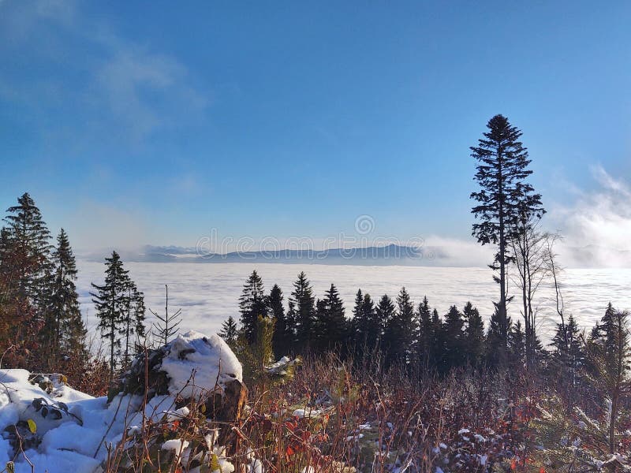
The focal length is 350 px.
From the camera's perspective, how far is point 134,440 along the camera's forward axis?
2516 millimetres

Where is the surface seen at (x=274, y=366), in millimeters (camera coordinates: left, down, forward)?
(777, 2481, 6711)

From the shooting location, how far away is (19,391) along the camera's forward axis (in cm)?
351

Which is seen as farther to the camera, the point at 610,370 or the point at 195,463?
the point at 610,370

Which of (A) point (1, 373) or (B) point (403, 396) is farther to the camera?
(B) point (403, 396)

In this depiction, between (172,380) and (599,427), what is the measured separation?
19.4ft

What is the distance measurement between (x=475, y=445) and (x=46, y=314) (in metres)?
26.0

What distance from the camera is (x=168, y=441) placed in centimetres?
226

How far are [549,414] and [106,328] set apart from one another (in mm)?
30799

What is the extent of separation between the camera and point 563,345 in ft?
72.7

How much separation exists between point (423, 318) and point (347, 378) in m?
38.2

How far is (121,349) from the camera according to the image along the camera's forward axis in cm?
2850

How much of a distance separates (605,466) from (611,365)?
1214 mm

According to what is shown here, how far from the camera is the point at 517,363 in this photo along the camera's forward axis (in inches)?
606

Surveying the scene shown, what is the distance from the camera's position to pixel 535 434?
6742 millimetres

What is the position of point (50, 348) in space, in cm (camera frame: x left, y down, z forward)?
(1223, 516, 1622)

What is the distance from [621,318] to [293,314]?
32.6 meters

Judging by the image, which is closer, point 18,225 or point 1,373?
point 1,373

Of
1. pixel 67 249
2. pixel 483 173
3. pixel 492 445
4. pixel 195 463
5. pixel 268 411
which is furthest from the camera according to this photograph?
pixel 67 249

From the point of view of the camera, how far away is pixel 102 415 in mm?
3328

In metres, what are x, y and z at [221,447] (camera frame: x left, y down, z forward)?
(0.78, 1.74, 2.89)

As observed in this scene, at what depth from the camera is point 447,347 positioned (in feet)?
116

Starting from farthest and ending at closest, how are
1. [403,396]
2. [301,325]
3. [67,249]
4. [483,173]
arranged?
1. [301,325]
2. [67,249]
3. [483,173]
4. [403,396]
